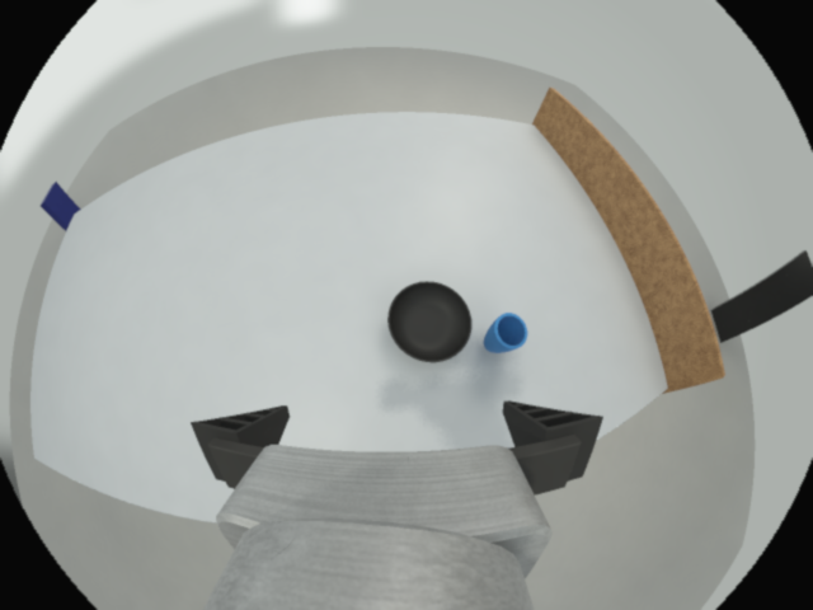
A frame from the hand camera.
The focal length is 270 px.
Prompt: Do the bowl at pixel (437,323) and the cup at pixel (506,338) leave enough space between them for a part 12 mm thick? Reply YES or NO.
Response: YES

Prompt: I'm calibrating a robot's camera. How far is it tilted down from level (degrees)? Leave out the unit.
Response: 67

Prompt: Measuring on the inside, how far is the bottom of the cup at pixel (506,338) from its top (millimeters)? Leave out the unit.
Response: 64

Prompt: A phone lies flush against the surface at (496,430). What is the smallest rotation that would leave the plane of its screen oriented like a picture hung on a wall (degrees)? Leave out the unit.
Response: 90

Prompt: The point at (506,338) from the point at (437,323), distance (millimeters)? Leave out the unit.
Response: 108

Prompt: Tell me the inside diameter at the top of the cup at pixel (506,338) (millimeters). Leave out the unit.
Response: 42

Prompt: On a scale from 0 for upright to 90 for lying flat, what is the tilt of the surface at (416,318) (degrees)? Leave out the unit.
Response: 89

